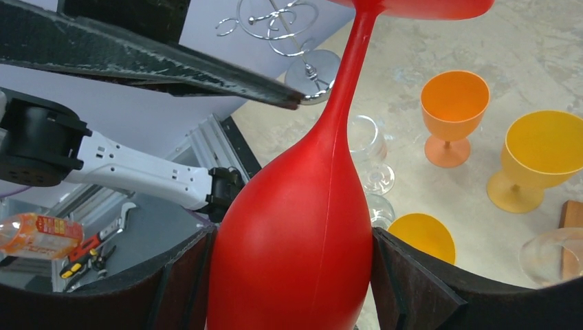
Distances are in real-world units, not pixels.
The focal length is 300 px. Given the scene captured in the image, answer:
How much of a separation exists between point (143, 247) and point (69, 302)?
29.89 inches

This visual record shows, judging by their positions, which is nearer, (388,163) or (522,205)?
(522,205)

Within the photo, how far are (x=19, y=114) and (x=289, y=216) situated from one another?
37.5 cm

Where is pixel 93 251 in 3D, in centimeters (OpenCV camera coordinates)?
(-51.4, 20.7, 74.4)

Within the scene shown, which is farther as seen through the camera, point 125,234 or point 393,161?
point 125,234

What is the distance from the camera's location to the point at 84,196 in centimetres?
87.4

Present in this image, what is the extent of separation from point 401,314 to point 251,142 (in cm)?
64.9

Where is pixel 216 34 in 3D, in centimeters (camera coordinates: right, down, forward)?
(-17.4, -28.9, 63.8)

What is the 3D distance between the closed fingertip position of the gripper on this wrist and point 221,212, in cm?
39.6

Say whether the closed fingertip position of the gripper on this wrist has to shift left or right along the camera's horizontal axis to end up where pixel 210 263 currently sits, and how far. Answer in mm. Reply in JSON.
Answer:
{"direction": "left", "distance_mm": 32}

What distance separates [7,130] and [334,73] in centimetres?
56.1

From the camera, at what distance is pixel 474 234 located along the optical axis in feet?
1.54

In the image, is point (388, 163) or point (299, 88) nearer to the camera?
point (388, 163)

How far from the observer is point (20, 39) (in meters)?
0.09

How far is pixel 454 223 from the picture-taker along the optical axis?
48.6 centimetres

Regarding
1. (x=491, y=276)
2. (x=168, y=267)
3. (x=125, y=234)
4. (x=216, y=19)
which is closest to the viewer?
(x=168, y=267)

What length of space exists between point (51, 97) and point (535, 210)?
0.87m

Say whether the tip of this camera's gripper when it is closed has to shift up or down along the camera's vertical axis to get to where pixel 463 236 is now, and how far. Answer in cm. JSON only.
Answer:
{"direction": "down", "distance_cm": 8.1}

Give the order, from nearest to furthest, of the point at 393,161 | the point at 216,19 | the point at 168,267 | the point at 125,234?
the point at 168,267, the point at 393,161, the point at 216,19, the point at 125,234

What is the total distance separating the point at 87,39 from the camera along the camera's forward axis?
0.301ft

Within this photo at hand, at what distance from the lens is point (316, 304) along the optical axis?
0.11 meters

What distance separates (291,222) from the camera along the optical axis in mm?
105

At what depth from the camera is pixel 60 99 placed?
22.67 inches

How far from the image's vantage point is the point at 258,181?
0.12 m

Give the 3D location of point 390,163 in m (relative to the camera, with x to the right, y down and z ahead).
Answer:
(0.176, -0.010, 0.566)

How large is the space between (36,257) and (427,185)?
0.92 metres

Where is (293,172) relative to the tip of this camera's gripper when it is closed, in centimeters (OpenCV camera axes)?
(0.0, -2.5, -3.6)
